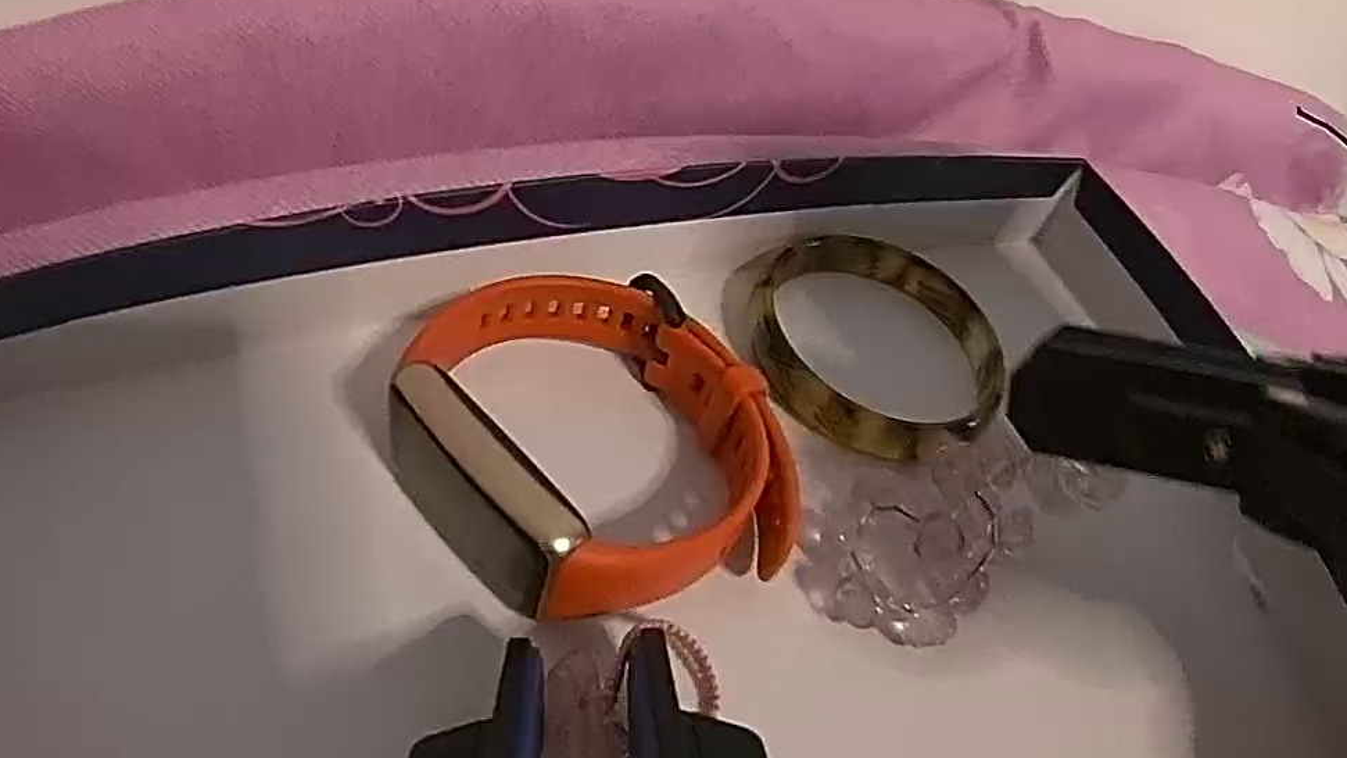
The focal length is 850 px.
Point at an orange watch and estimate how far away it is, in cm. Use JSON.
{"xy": [519, 533], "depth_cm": 12.3}
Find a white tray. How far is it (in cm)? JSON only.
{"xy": [135, 603], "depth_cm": 12.7}
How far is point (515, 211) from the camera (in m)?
0.162
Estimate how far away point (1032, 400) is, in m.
0.130
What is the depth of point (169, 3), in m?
0.177
